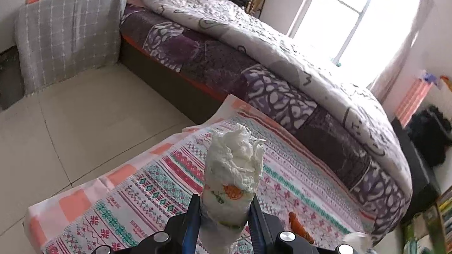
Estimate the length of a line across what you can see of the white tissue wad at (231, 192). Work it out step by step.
Physical span: about 2.9 cm
Opposite edges: (203, 189), (253, 195)
Apparent span = sqrt((253 - 203)^2 + (195 - 189)^2) = 50 px
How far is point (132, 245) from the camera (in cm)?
25.2
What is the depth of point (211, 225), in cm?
11.2
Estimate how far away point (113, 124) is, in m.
0.737
